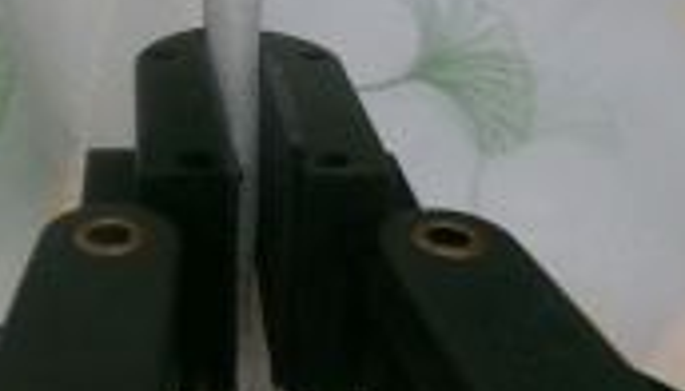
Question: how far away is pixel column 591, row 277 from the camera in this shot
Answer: I'd estimate 20.1cm.

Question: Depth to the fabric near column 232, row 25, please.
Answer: Its depth is about 10.2cm.

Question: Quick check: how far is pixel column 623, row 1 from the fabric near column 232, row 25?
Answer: Approximately 17.3cm.

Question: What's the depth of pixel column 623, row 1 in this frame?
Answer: It's 24.8cm away.

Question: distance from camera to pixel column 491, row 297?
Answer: I'd estimate 7.3cm.

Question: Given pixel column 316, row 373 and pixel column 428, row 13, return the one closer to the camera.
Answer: It's pixel column 316, row 373.

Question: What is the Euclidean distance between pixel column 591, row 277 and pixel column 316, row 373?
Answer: About 12.4cm.

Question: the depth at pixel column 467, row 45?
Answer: Somewhere near 23.2cm.

